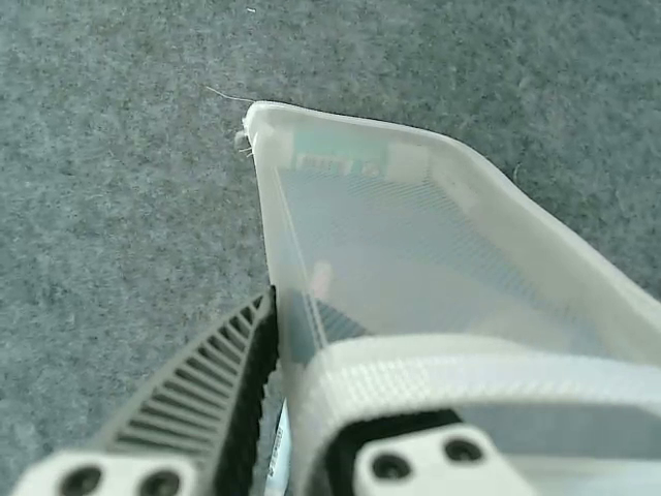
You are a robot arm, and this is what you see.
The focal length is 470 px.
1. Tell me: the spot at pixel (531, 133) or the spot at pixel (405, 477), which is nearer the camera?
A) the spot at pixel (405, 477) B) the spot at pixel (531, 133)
A
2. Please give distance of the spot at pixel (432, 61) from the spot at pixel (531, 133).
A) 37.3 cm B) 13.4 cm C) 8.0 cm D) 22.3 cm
C
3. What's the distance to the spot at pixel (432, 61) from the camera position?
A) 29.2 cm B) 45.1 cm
A
